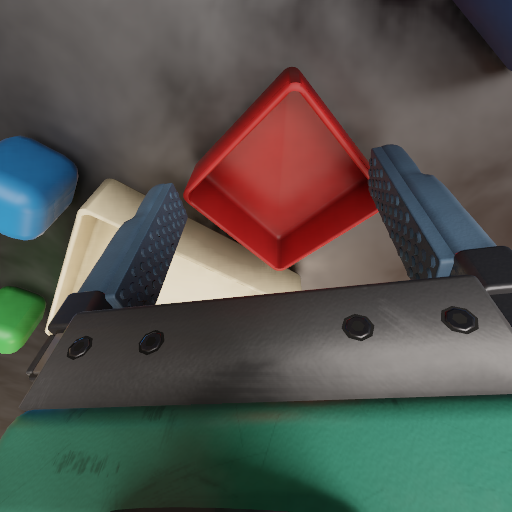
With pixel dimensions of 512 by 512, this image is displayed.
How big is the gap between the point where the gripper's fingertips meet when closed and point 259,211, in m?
0.053

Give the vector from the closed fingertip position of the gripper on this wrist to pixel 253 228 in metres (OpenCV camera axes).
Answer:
(-0.007, 0.013, 0.049)

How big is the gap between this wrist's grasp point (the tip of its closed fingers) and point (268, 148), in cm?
3.7

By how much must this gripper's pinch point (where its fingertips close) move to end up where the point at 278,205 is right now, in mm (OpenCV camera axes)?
(7, -1, 49)

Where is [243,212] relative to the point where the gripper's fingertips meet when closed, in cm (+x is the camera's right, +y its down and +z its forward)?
(-1.3, 0.3, 5.0)

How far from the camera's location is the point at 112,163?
157mm

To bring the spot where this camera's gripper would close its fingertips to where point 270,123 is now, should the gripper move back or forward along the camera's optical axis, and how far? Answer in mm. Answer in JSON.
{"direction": "forward", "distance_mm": 18}

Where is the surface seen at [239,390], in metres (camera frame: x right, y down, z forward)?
(-0.002, 0.019, 0.042)

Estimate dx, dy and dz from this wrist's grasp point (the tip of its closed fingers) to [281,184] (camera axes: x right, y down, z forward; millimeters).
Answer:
(8, -10, 40)

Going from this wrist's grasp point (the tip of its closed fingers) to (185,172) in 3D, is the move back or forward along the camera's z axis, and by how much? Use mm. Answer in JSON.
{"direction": "forward", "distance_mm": 41}

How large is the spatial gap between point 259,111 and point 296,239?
77 mm

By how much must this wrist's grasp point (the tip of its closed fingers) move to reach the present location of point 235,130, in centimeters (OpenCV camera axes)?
(-1.5, -2.5, 0.7)

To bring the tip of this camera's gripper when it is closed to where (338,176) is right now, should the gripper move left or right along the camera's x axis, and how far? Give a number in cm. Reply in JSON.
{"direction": "right", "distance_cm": 3.8}

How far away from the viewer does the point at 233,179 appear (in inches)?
6.17

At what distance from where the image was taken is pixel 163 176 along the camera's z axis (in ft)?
0.527

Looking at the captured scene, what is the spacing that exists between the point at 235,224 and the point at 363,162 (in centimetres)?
6.9

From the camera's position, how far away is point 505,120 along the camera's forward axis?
0.438 feet

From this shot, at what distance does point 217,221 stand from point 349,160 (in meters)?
0.074

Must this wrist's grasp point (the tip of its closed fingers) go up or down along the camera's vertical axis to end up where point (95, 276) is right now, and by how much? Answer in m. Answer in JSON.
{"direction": "down", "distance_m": 0.034}

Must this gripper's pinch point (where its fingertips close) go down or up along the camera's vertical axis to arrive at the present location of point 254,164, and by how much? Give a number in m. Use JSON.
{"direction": "up", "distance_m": 0.019}
